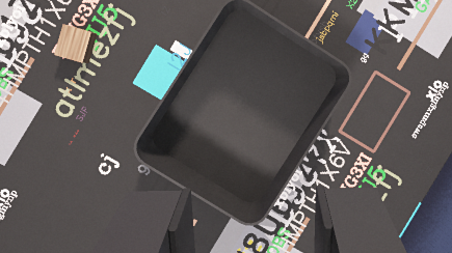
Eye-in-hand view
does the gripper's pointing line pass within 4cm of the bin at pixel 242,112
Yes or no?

no

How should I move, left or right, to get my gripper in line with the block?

left

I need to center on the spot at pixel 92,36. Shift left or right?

left

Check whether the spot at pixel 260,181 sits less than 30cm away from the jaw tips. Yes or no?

no

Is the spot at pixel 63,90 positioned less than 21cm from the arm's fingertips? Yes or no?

no

